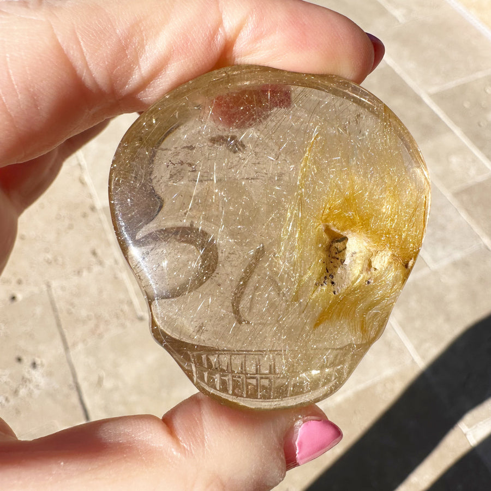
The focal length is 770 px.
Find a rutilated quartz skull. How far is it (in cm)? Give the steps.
Position in the image: (270, 227)
Edge pixels: (264, 69), (273, 407)
Size in pixels = √((273 - 264)² + (407 - 69)²) = 338 px
True size ≈ 5.2 cm
Depth = focal length × true size / size in pixels = 770 × 5.2 / 338 = 11.8 cm
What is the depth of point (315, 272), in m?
0.12
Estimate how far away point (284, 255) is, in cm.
11.8
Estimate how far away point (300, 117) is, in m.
0.12
